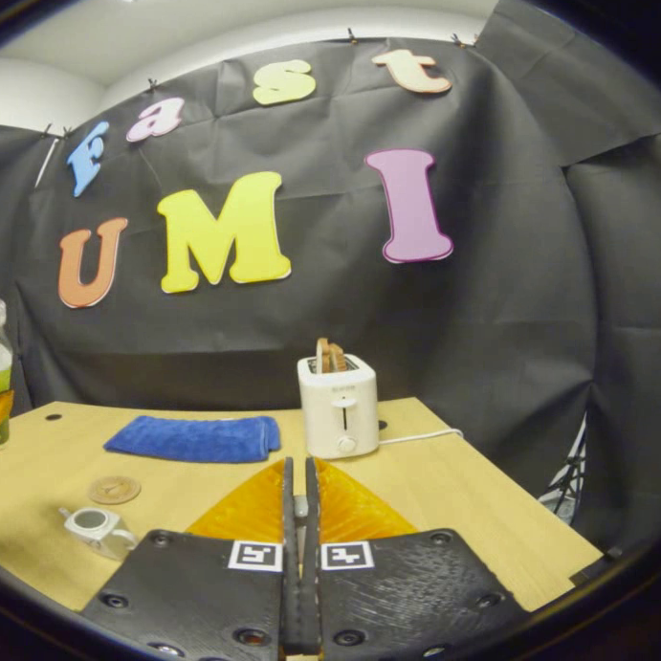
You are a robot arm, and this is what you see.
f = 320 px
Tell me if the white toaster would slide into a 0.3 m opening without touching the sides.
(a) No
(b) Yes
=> b
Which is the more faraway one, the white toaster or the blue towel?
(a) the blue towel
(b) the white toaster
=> a
